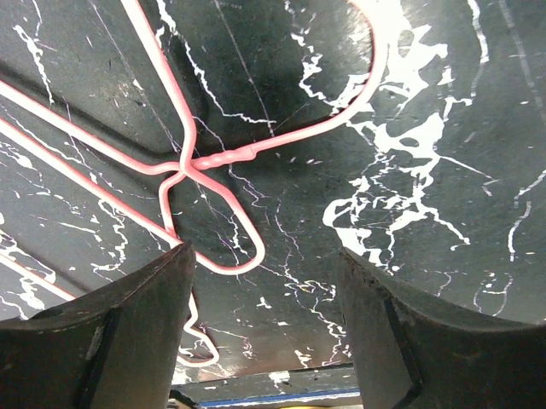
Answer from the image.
Of the two, point x=429, y=390 and point x=363, y=388, the farther is point x=363, y=388.
The straight-line distance between point x=93, y=376 and point x=363, y=388 is 7.4 cm.
In this image, the depth of point x=134, y=60 is roughly 11.8 cm.
The photo places point x=93, y=376 at a depth of 6.3 cm.
